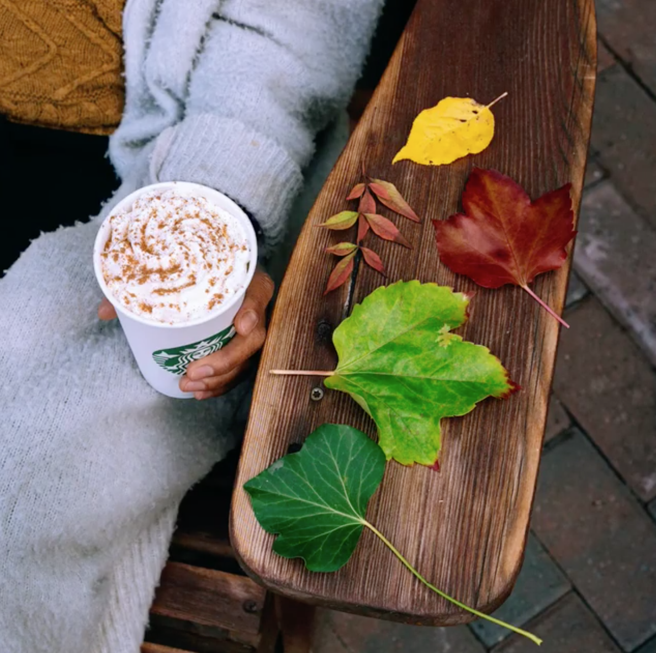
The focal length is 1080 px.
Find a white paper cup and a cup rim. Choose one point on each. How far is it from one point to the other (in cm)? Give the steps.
White paper cup: at (184, 337), depth ≈ 60.0 cm
Cup rim: at (184, 188), depth ≈ 60.8 cm
Difference across the image ≈ 8.4 cm
Depth difference = 60.8 - 60.0 = 0.8 cm
Straight-line distance = √(difference across the image² + depth difference²) = √(8.4² + 0.8²) = 8.4 cm
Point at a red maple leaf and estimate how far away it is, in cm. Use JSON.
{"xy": [506, 232], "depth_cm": 61.9}
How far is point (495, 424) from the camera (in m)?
0.591
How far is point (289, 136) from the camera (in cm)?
71.3
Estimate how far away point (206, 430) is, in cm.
71.3
